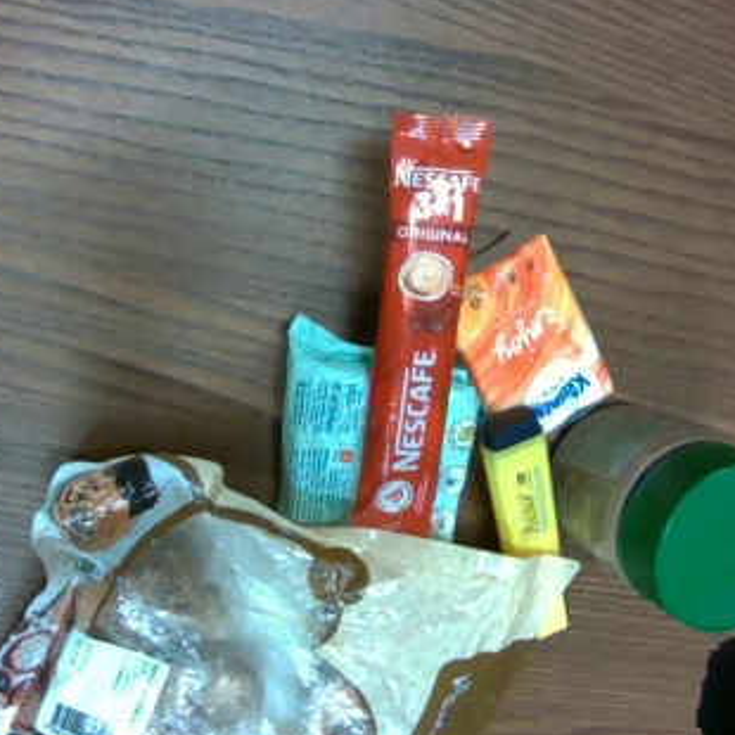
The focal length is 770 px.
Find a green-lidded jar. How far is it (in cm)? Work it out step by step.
Position in the image: (688, 513)
Edges: (636, 586), (722, 436)
Size in the image = √((722 − 636)² + (586 − 436)²) = 173 px
Physical size ≈ 6.2 cm
Depth = focal length × physical size ÷ size in the image = 770 × 6.2 ÷ 173 = 27.6 cm
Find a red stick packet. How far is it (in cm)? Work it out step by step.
Position in the image: (442, 143)
Edges: (398, 530), (444, 118)
Size in the image = √((444 − 398)² + (530 − 118)²) = 415 px
Physical size ≈ 14.8 cm
Depth = focal length × physical size ÷ size in the image = 770 × 14.8 ÷ 415 = 27.5 cm
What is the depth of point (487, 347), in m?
0.295
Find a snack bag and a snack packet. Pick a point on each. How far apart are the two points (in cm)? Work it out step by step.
Snack bag: pixel (529, 352), depth ≈ 30.1 cm
Snack packet: pixel (235, 634), depth ≈ 29.4 cm
Difference in the image plane ≈ 15.7 cm
Depth difference = 30.1 − 29.4 = 0.7 cm
Straight-line distance = √(difference in the image plane² + depth difference²) = √(15.7² + 0.7²) = 15.7 cm
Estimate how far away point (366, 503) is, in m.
0.288
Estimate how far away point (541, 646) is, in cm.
36.1
